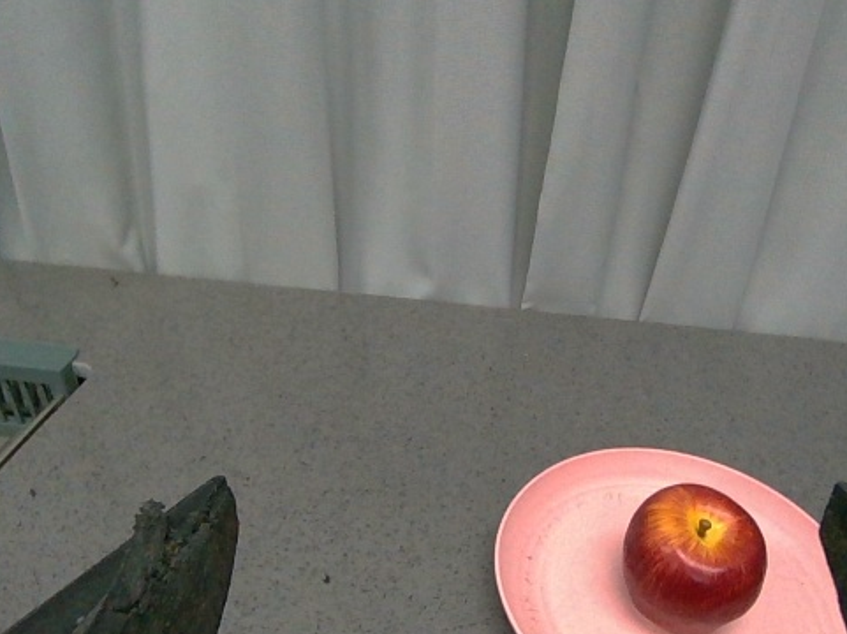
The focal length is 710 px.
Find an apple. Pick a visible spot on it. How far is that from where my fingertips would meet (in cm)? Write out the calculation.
Where the fingertips would meet: pixel (529, 503), depth: about 10.2 cm
Apple: pixel (696, 559), depth: about 38.2 cm
Forward = object depth - fingertip depth = 38.2 - 10.2 = 28.0 cm
Right of the fingertips: about 12.0 cm
Down from the fingertips: about 8.2 cm
Straight-line distance = sqrt(forward^2 + right^2 + down^2) = sqrt(28.0^2 + 12.0^2 + 8.2^2) = 31.5 cm
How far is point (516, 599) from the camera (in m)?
0.41
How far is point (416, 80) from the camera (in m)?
0.64
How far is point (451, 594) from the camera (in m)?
0.43
